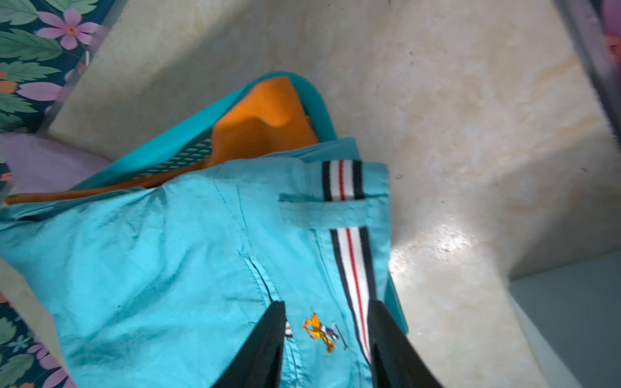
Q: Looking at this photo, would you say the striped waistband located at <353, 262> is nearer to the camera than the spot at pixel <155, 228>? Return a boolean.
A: True
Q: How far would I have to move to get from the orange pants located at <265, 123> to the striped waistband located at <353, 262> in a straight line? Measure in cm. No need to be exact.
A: 9 centimetres
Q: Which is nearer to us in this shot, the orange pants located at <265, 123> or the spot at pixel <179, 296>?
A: The orange pants located at <265, 123>
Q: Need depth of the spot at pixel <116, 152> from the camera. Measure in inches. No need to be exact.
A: 13 inches
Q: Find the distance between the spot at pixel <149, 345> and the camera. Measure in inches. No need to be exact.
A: 8 inches
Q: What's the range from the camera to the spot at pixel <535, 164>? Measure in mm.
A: 205 millimetres
